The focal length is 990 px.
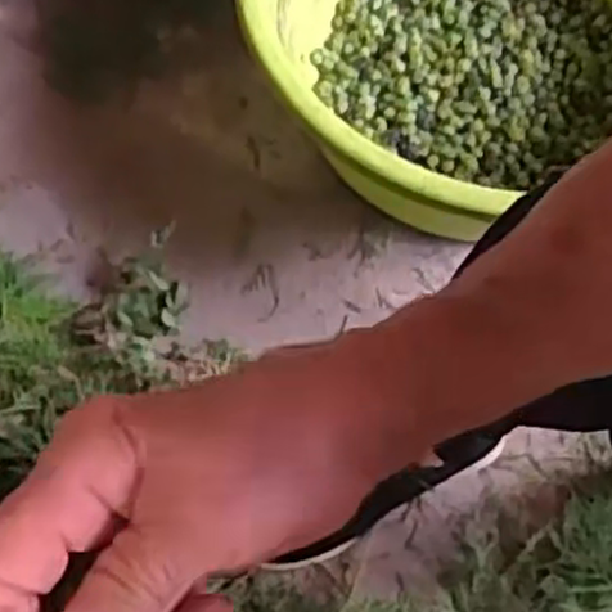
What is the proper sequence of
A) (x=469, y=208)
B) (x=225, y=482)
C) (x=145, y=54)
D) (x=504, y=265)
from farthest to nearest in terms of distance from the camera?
(x=145, y=54)
(x=469, y=208)
(x=504, y=265)
(x=225, y=482)

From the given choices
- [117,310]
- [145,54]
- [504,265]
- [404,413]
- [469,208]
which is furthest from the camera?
[145,54]

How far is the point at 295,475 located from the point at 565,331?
0.103 m

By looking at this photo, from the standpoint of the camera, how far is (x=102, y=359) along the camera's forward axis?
0.832m

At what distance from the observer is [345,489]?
0.903 feet

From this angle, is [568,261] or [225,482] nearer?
[225,482]

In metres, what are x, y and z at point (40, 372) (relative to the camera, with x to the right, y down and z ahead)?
(-0.222, 0.055, 0.840)

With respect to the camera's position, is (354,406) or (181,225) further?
(181,225)

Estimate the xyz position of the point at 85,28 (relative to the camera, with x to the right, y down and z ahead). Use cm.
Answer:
(-22.1, -27.8, 97.5)

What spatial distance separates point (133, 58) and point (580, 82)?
1.423ft

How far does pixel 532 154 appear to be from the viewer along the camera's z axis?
2.918ft

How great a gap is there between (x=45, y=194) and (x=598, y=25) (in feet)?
1.810

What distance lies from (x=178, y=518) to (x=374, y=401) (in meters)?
0.062

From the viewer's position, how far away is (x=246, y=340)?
85.7 cm

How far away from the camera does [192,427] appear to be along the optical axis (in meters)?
0.264

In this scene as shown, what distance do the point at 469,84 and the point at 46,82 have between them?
15.98 inches

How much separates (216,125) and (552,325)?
0.660m

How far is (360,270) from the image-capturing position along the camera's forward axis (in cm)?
87.7

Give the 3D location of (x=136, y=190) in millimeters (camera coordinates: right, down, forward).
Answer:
(-156, -106, 907)

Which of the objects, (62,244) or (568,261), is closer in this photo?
(568,261)

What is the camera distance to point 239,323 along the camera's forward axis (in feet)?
2.828

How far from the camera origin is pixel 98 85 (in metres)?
0.948

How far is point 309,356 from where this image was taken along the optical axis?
11.13 inches
